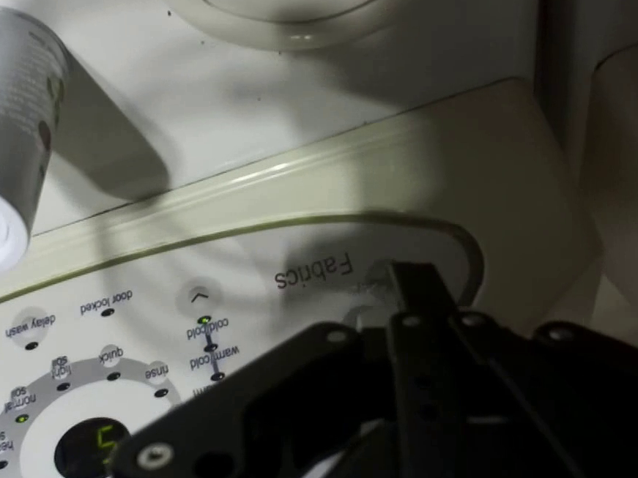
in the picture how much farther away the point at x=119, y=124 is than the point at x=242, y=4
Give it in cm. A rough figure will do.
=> 3
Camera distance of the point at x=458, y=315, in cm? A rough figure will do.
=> 13
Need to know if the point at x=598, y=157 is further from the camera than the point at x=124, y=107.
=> Yep
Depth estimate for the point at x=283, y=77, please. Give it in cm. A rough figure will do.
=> 22
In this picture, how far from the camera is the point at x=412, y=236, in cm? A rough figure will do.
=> 23
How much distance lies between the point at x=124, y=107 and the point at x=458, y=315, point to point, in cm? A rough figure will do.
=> 16
